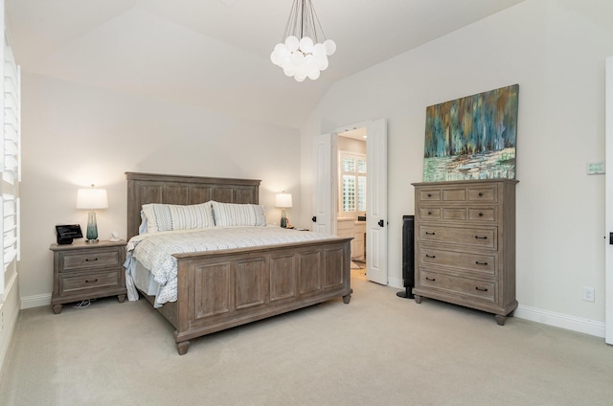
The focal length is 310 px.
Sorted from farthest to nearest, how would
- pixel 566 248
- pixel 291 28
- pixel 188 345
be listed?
pixel 291 28, pixel 566 248, pixel 188 345

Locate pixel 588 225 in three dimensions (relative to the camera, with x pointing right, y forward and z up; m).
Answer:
(2.59, 2.88, -0.21)

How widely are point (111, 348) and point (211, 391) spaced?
1.16 metres

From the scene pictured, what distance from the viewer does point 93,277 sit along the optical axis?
3.58 meters

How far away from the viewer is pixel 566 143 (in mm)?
3008

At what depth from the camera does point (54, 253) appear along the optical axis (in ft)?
11.0

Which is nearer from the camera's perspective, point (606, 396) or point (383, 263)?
point (606, 396)

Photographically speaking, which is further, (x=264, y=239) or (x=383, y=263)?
(x=383, y=263)

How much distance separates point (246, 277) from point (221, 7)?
9.26 feet

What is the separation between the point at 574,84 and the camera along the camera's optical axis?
9.71ft

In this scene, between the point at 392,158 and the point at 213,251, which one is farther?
the point at 392,158

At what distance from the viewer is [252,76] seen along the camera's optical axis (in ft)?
15.5

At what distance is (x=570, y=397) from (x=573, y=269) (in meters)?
1.49

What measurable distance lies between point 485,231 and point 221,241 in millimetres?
2599

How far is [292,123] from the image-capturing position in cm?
596

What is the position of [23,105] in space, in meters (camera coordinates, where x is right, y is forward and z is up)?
(-3.24, 3.60, 1.11)

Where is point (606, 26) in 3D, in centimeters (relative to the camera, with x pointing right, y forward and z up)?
(267, 279, 157)

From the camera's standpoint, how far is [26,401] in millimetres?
1899

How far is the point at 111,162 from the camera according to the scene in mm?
4148

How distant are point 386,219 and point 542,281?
1.95m

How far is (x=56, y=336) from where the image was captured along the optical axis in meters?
2.79

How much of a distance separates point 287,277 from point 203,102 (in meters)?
3.15

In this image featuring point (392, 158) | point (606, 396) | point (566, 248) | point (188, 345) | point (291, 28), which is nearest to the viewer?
point (606, 396)
